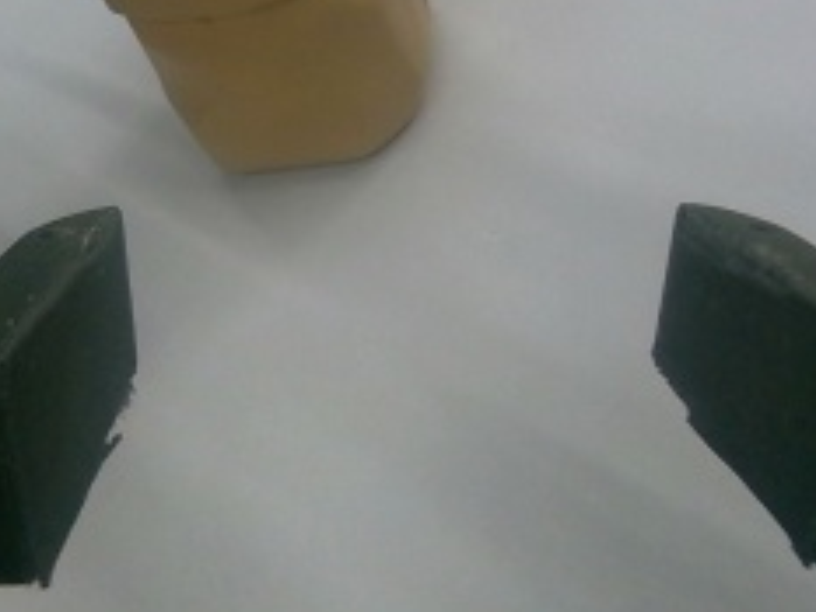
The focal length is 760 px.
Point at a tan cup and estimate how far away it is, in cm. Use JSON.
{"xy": [274, 5], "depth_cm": 16.0}
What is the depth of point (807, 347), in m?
0.076
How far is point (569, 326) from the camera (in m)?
0.161
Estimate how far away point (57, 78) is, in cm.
27.6
